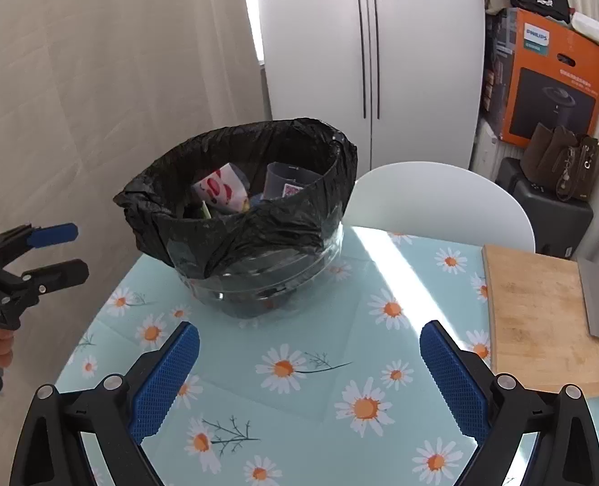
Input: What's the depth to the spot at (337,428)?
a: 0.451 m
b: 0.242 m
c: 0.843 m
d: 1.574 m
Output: b
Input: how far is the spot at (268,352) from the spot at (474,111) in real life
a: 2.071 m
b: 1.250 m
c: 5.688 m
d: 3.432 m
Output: b
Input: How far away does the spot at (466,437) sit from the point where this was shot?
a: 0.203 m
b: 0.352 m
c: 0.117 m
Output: a
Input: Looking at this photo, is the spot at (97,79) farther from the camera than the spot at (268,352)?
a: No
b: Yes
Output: b
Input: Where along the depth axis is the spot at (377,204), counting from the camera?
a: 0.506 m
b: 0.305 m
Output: a
